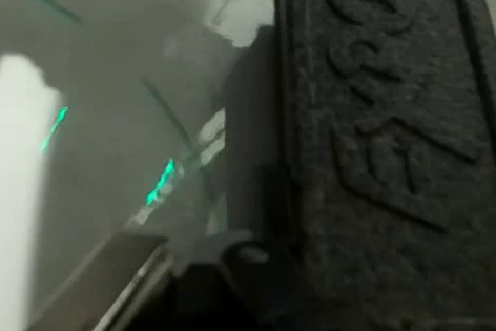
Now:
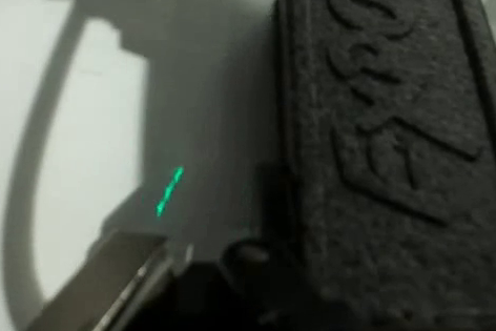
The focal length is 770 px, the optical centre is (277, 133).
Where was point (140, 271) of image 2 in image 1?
on the gripper
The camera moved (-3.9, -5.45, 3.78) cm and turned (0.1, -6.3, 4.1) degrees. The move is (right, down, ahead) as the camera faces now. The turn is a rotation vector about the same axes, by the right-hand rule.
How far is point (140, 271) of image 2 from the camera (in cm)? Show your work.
Match in image 1: it moves with the camera, so can't triangulate
Depth by eye ≈ 11.4 cm
